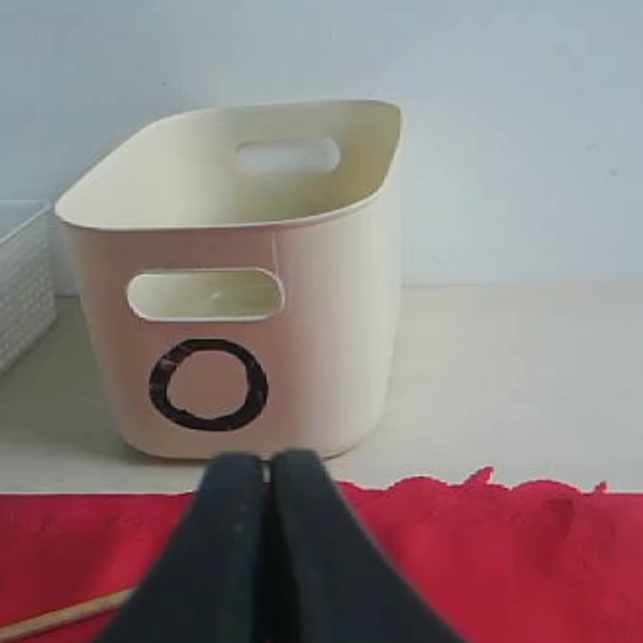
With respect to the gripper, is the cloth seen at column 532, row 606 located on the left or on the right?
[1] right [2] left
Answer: 1
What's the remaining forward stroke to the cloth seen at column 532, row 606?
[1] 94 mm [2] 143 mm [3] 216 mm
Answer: 3
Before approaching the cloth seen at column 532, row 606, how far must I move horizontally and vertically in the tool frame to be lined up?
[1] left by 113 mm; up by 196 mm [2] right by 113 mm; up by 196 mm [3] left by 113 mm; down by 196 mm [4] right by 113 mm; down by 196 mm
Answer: 4
